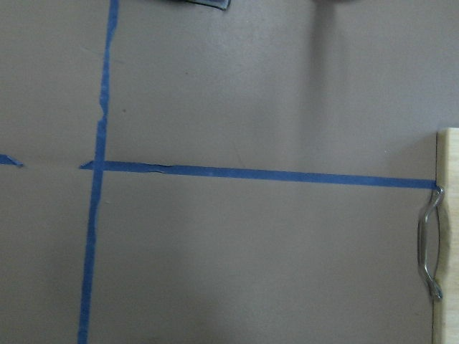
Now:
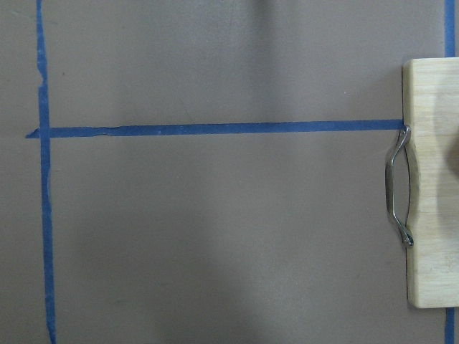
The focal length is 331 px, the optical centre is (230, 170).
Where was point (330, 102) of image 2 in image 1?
[371, 159]
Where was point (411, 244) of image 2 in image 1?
[440, 297]
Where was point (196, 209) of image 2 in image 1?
[239, 250]
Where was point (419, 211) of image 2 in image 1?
[449, 267]
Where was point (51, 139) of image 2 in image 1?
[104, 171]
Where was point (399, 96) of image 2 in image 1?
[433, 159]
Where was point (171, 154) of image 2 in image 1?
[219, 195]
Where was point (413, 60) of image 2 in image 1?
[450, 128]
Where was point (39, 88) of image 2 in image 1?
[99, 122]
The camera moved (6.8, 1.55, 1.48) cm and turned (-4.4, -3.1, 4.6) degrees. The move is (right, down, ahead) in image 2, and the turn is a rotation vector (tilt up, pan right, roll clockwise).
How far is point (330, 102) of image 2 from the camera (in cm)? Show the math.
Match in image 1: (371, 159)
Lens distortion: small
Without the rotation = (371, 159) rotated by (4.4, 3.1, -4.6) degrees = (391, 120)
Disparity in x = 391 - 330 = 61 px
Pixels from centre = 391 - 230 = 161 px
Depth = (focal length * move right - pixels from centre * move ahead) / disparity = (331 * 6.8 - 161 * 1.48) / 61 = (2250.8 - 238.28) / 61 = 2012.52 / 61 = 33.0 cm
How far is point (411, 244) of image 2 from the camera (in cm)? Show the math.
Match in image 1: (440, 297)
Lens distortion: small
Without the rotation = (440, 297) rotated by (4.4, 3.1, -4.6) degrees = (469, 255)
Disparity in x = 469 - 411 = 58 px
Pixels from centre = 469 - 230 = 239 px
Depth = (focal length * move right - pixels from centre * move ahead) / disparity = (331 * 6.8 - 239 * 1.48) / 58 = (2250.8 - 353.72) / 58 = 1897.08 / 58 = 32.7 cm
